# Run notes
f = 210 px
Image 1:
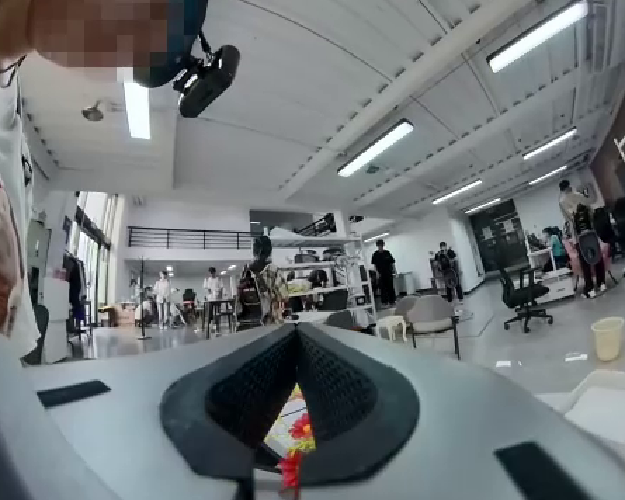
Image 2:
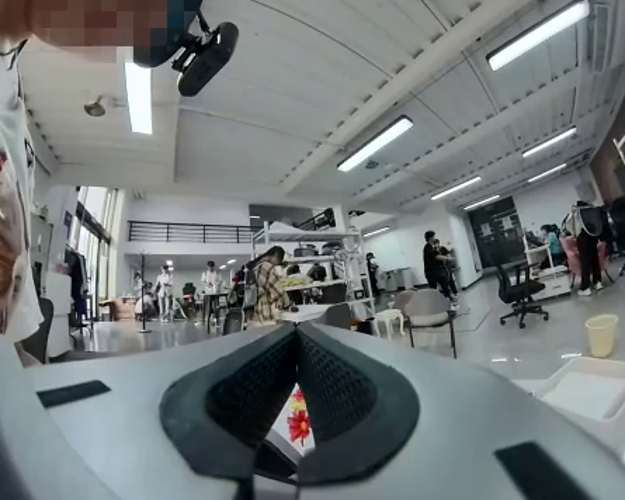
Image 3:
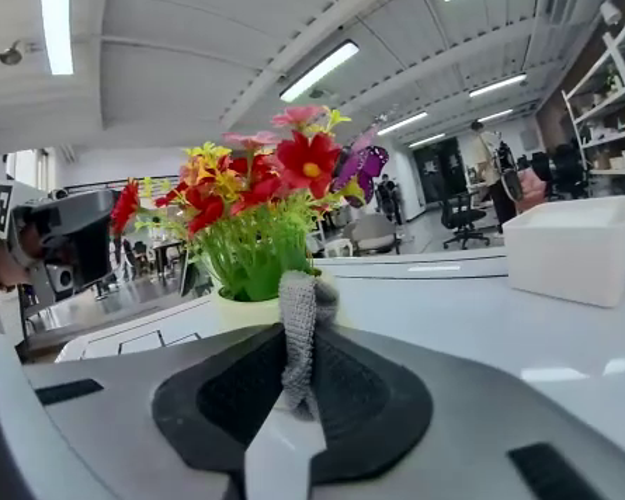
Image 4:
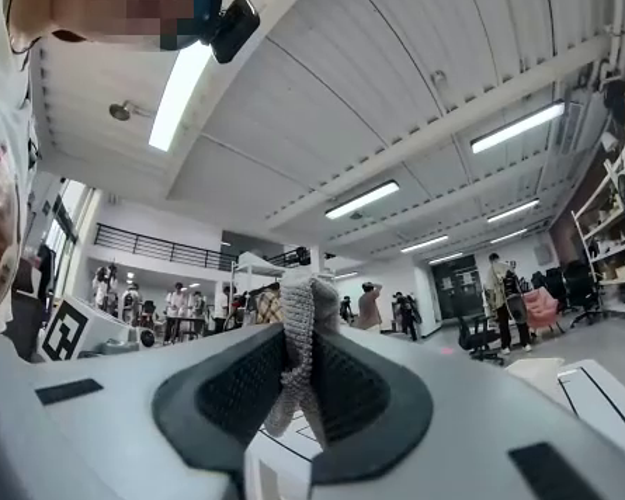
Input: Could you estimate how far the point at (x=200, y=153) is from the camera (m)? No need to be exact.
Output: 2.3
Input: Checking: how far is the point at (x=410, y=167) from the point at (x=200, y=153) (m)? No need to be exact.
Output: 2.9
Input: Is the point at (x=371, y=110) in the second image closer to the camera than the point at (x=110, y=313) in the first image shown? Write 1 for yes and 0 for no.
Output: 1
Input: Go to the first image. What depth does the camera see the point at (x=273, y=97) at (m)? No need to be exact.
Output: 1.8
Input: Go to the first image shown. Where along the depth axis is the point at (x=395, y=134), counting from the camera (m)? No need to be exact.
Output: 2.1
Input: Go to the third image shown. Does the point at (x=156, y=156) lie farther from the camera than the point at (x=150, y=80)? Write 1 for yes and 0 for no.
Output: 1
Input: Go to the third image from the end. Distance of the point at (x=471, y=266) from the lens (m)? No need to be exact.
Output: 5.3
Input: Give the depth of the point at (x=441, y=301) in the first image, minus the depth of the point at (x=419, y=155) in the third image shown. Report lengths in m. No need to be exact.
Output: -3.1
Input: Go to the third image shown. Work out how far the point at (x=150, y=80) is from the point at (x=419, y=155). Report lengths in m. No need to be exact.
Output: 6.0
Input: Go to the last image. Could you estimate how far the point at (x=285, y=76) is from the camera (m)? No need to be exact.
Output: 1.5
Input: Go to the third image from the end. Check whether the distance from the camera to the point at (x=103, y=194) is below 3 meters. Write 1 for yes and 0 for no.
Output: 0
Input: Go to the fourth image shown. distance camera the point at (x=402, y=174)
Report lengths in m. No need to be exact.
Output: 3.0
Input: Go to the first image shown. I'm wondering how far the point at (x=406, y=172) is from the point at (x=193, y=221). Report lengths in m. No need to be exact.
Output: 5.7
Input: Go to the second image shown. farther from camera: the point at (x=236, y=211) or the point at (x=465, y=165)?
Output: point at (x=236, y=211)
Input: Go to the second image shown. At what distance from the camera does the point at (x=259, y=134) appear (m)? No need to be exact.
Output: 2.4
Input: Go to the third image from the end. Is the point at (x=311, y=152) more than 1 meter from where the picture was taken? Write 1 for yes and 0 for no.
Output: 1
